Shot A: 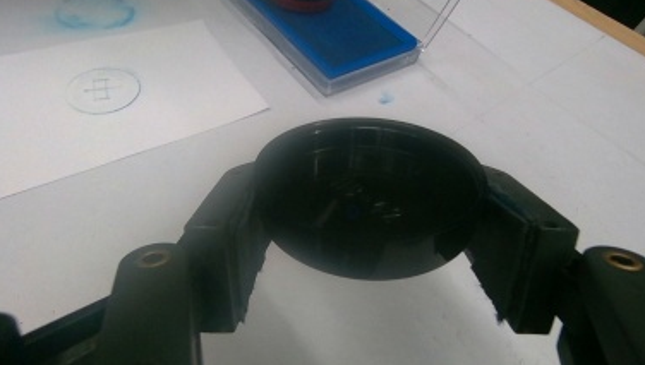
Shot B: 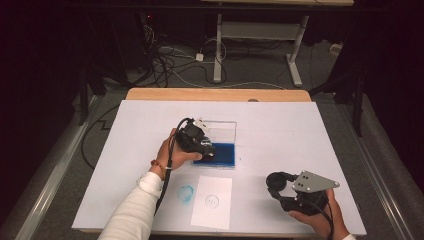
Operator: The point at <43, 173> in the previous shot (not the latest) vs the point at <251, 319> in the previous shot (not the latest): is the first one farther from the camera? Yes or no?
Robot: yes
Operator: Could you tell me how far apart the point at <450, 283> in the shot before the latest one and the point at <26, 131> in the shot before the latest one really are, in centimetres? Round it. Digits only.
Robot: 23
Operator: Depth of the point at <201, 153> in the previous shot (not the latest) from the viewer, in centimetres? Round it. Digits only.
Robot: 20
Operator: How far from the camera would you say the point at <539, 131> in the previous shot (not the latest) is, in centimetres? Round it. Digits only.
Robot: 25
